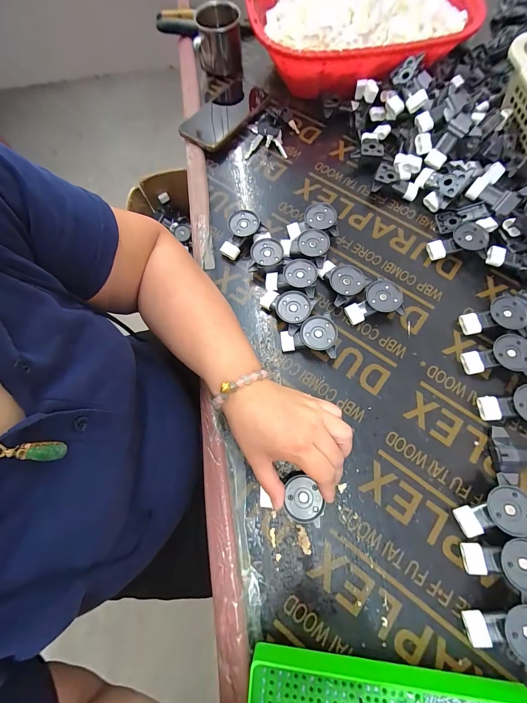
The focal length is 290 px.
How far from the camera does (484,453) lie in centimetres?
32.8

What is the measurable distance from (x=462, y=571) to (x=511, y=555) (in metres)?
0.048

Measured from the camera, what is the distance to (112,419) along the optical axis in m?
0.249

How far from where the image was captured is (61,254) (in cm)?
24.3

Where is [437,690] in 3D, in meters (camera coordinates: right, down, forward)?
(0.141, 0.275, 0.237)

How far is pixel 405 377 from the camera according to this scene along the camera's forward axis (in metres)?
0.359

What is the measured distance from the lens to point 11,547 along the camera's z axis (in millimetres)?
178

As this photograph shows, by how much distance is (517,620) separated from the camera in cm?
26.1

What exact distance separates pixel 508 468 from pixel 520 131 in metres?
0.455

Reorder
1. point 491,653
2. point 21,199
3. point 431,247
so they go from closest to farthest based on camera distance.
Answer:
point 21,199 → point 491,653 → point 431,247

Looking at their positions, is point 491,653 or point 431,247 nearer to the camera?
point 491,653

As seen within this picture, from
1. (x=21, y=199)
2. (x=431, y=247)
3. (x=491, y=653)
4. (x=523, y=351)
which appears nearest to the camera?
(x=21, y=199)

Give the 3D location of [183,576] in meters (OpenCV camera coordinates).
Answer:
(-0.117, 0.328, 0.426)

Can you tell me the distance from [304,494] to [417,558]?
133mm

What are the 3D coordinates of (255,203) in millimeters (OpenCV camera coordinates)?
(-12, -228, 451)

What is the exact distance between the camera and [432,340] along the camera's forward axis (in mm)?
372

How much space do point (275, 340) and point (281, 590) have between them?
270 millimetres

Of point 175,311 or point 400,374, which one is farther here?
point 400,374

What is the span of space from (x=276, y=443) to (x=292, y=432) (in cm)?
1.7

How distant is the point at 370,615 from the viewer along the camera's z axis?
286mm

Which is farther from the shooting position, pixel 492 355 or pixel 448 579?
pixel 492 355

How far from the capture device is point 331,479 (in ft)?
0.878

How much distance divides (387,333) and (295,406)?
17.5 cm
